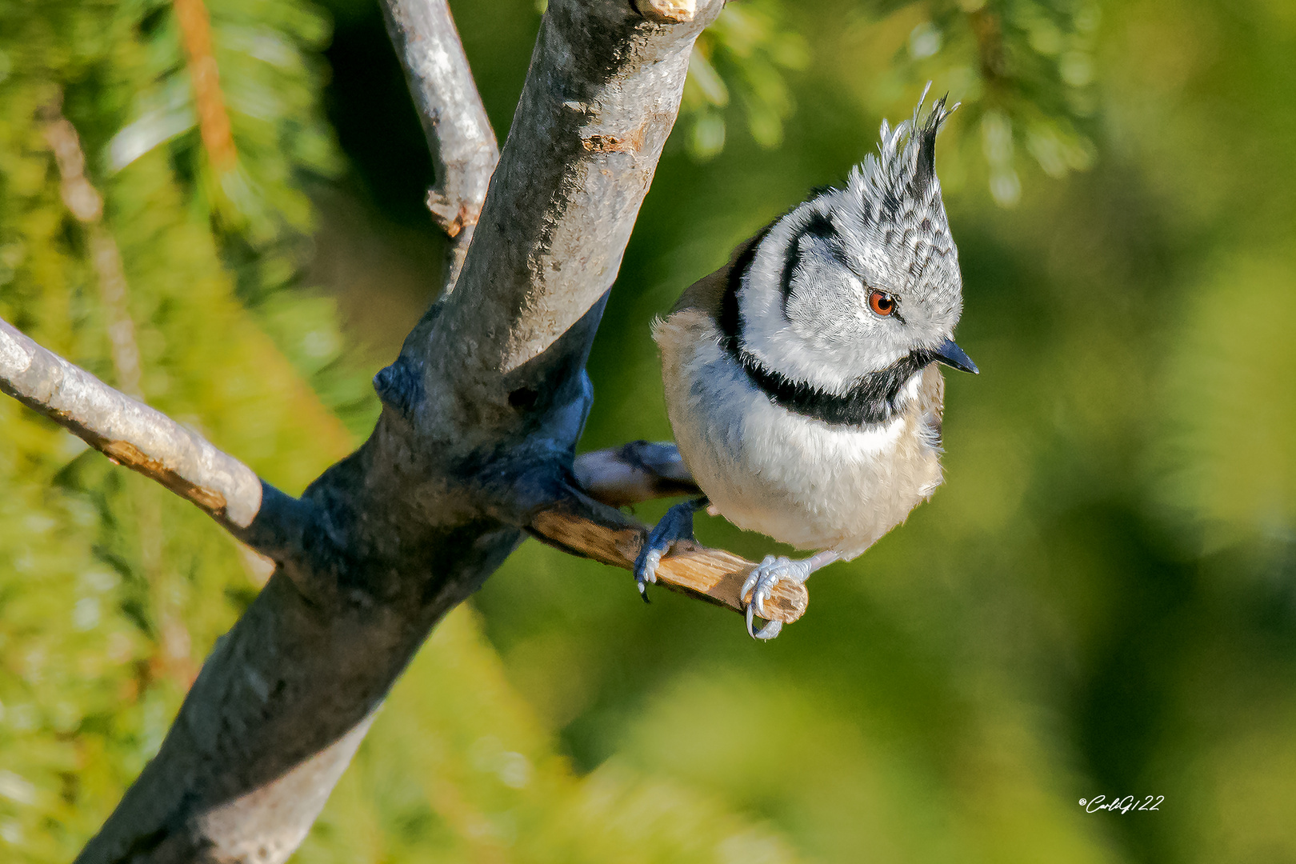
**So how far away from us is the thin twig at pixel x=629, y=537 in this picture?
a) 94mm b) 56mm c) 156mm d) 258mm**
d

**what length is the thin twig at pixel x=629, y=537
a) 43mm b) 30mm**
a

